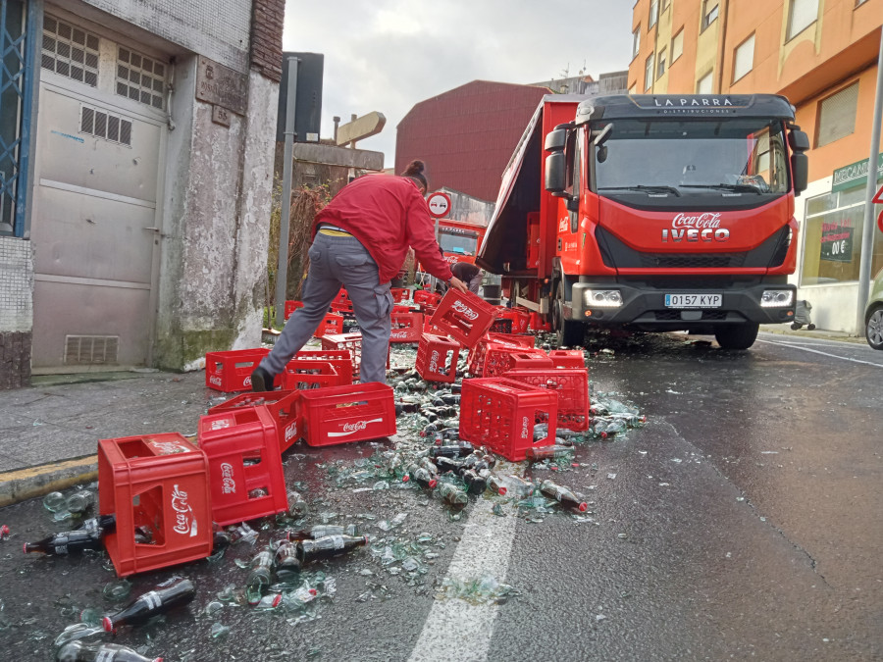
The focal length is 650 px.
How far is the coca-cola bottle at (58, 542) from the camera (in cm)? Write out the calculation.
Edges: (23, 549), (101, 538)
Physical size ≈ 30.7 cm
Apparent size = √((101 − 23)² + (549 − 538)²) = 79 px
Distance from the camera = focal length × physical size ÷ apparent size = 650 × 30.7 ÷ 79 = 252.6 cm
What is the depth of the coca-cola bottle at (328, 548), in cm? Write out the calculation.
Edges: (298, 552), (367, 539)
Physical size ≈ 26.8 cm
Apparent size = √((367 − 298)² + (552 − 539)²) = 70 px
Distance from the camera = focal length × physical size ÷ apparent size = 650 × 26.8 ÷ 70 = 248.9 cm
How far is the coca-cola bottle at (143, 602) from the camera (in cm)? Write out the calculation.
Edges: (102, 624), (194, 587)
Physical size ≈ 31.9 cm
Apparent size = √((194 − 102)² + (624 − 587)²) = 99 px
Distance from the camera = focal length × physical size ÷ apparent size = 650 × 31.9 ÷ 99 = 209.4 cm
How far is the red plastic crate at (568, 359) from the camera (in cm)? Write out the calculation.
Edges: (547, 355), (584, 355)
Physical size ≈ 29.4 cm
Apparent size = 584 − 547 = 37 px
Distance from the camera = focal length × physical size ÷ apparent size = 650 × 29.4 ÷ 37 = 516.5 cm
